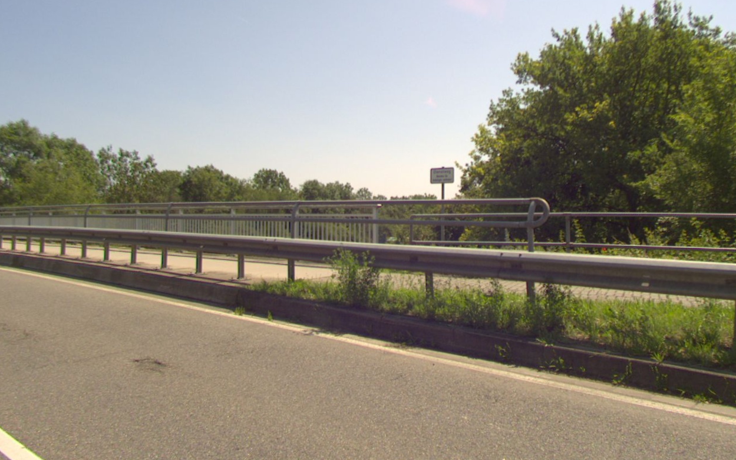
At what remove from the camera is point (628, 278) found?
5341mm

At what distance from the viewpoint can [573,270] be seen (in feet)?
18.7

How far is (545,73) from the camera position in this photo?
23145 mm

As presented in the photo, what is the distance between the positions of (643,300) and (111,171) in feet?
194

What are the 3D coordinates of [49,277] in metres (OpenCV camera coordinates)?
(-6.93, 1.00, 13.11)

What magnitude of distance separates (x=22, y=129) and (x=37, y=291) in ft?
153

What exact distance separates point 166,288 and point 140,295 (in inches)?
18.7

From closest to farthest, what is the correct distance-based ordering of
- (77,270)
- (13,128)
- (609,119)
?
1. (77,270)
2. (609,119)
3. (13,128)

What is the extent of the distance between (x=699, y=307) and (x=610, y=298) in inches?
50.2

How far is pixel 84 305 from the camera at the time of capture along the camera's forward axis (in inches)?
362

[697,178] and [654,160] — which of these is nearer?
[697,178]

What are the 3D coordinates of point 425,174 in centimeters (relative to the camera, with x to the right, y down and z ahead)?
(125, -119, 1270)

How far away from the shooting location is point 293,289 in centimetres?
862

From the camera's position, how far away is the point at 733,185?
1437 centimetres

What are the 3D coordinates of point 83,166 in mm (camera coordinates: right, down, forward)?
(-25647, -5604, 53736)

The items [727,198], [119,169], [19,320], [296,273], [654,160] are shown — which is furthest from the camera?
[119,169]

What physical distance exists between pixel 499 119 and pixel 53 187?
36.6 m

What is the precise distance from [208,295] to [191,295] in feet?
1.51

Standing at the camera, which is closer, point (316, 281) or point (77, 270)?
point (316, 281)

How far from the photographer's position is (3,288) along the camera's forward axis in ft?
37.5

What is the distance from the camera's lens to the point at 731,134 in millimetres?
15357

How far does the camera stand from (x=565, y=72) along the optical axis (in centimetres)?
2376

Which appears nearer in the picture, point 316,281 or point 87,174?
point 316,281
